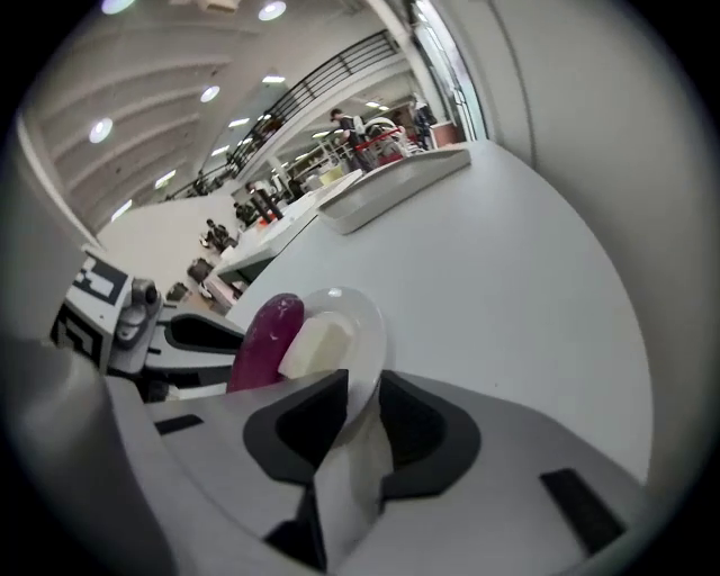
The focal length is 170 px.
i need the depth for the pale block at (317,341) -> 0.13 m
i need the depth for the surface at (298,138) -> 4.32 m
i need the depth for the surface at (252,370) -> 0.12 m
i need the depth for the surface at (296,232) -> 0.53 m
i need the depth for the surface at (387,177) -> 0.49 m
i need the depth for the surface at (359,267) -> 0.22 m
